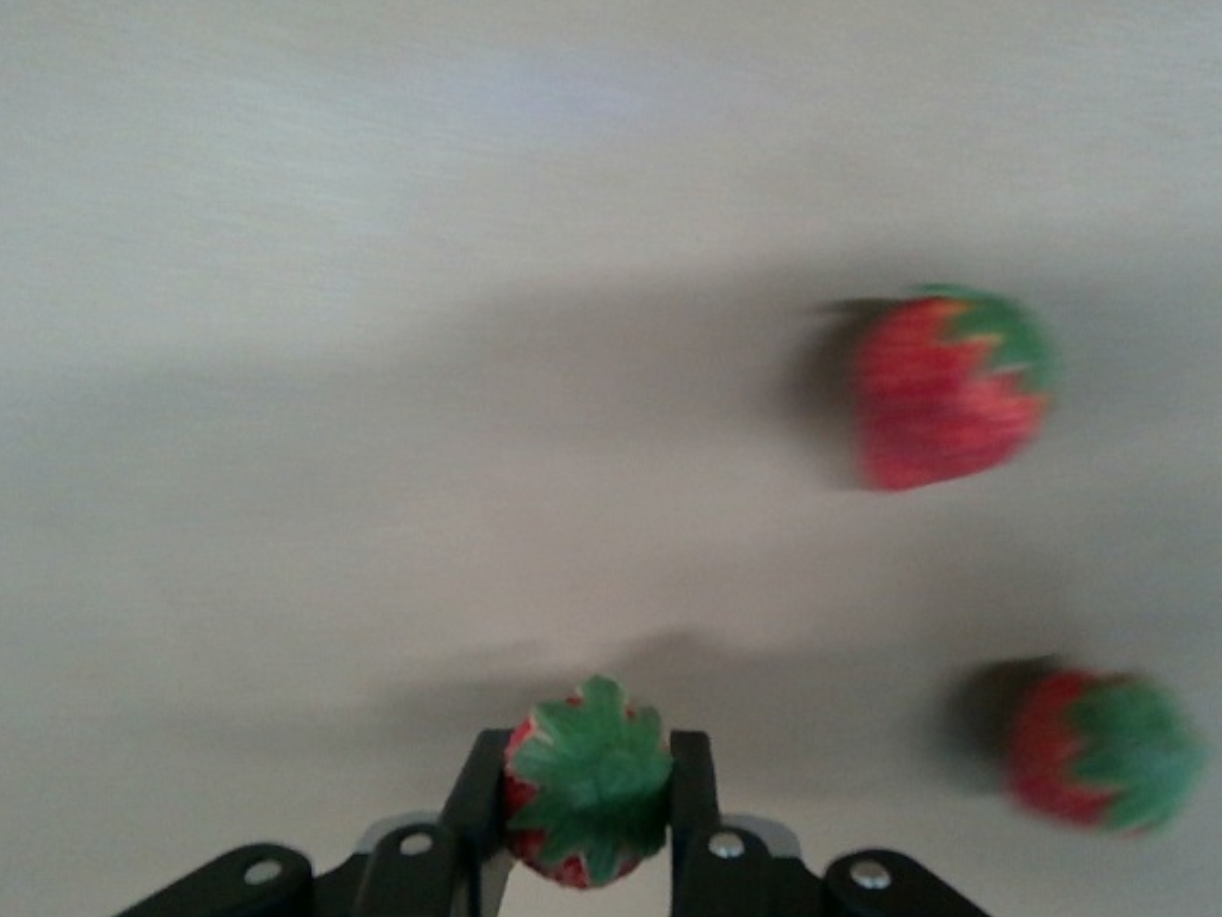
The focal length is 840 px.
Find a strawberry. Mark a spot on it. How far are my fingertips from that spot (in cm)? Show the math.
Where the fingertips would meet: at (597, 781), depth ≈ 16.4 cm
Strawberry: at (587, 764), depth ≈ 13.6 cm
Forward = object depth - fingertip depth = 13.6 - 16.4 = -2.8 cm
Right of the fingertips ≈ 0.0 cm
Down from the fingertips ≈ -1.3 cm
Distance = √(forward² + right² + down²) = √((-2.8)² + 0.0² + (-1.3)²) = 3.1 cm
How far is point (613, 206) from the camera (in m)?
0.15
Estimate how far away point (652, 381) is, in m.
0.16
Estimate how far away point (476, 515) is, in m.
0.17
